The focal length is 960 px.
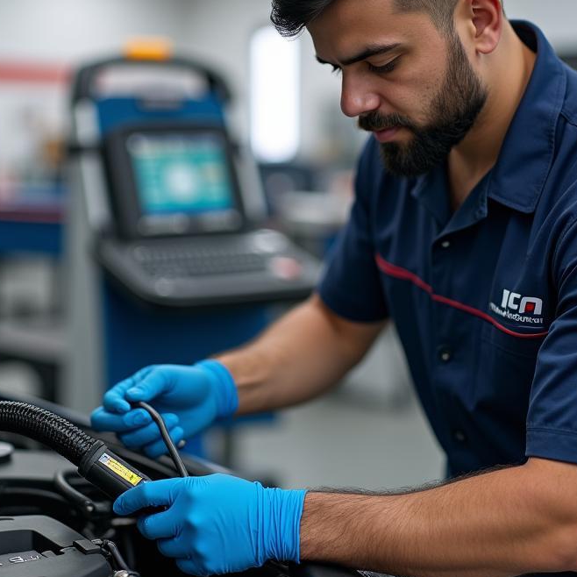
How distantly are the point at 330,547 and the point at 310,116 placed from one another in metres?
10.1

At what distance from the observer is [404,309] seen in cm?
139

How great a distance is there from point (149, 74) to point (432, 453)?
9488 mm

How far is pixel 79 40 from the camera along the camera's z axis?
11317 millimetres

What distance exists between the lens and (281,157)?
37.6 ft

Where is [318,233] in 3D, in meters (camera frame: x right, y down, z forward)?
(0.16, -0.28, 4.96)

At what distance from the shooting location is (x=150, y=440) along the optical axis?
1.13m

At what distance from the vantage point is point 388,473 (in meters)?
3.46

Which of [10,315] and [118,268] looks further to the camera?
[10,315]

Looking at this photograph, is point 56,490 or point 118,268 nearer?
point 56,490

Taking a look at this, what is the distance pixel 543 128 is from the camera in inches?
45.9

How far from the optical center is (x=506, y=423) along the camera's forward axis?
47.1 inches

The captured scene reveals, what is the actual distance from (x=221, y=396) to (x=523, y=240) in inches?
19.4

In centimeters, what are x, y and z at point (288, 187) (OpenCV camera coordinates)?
(0, -73, 696)

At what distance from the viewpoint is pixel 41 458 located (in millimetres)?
1217

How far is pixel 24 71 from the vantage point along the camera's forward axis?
35.5ft

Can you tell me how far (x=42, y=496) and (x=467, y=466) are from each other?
55 cm

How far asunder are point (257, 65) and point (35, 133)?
273 cm

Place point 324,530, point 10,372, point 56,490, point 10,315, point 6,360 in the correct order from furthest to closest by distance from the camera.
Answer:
point 10,315 > point 10,372 > point 6,360 > point 56,490 > point 324,530

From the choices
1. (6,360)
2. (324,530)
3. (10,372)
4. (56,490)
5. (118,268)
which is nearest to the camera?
(324,530)

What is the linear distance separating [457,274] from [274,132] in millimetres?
10566

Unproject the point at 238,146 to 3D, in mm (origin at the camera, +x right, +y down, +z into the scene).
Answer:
(-152, -436, 2939)

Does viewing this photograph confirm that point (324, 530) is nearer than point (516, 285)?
Yes
